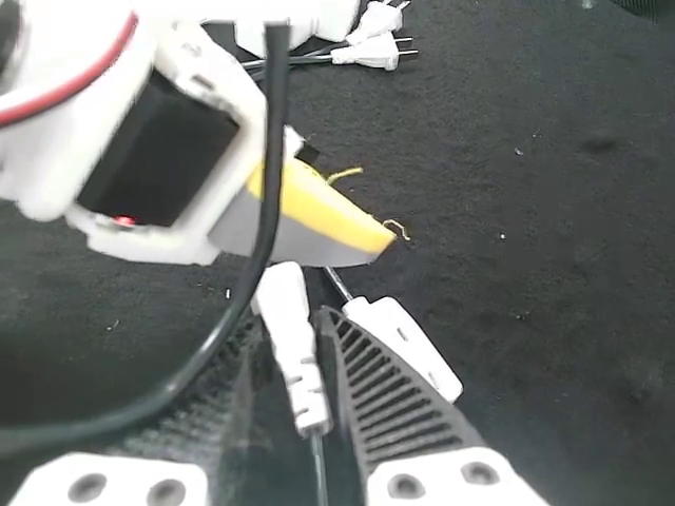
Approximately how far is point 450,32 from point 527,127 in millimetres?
98

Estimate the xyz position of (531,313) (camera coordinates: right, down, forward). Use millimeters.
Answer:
(92, 32, 223)

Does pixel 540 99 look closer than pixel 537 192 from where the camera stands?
No

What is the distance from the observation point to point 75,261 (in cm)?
21.7

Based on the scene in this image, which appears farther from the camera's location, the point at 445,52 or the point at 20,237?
the point at 445,52

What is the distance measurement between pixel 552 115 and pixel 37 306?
0.30 meters

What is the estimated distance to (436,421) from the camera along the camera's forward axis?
0.09 meters

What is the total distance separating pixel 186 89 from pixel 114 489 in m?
0.07

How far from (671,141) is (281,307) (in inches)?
11.57

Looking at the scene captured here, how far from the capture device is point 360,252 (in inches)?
5.16

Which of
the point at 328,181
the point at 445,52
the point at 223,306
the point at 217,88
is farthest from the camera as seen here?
the point at 445,52

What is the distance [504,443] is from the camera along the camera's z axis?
192 millimetres

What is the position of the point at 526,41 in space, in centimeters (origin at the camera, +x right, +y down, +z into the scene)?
(13.8, -14.4, 34.1)

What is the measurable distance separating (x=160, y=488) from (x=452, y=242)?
193mm

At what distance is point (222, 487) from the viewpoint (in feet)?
0.26

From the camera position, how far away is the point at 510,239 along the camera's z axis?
244mm

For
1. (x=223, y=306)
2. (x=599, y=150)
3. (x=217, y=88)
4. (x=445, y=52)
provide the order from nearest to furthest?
(x=217, y=88) < (x=223, y=306) < (x=599, y=150) < (x=445, y=52)

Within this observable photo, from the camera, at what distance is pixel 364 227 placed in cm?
12.9

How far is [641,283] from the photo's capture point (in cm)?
23.8

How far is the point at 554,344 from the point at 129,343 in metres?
0.18

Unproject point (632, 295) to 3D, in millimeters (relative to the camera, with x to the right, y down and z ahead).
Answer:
(146, 24, 234)

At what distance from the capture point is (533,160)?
0.28m

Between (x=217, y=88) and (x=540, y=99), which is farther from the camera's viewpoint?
(x=540, y=99)
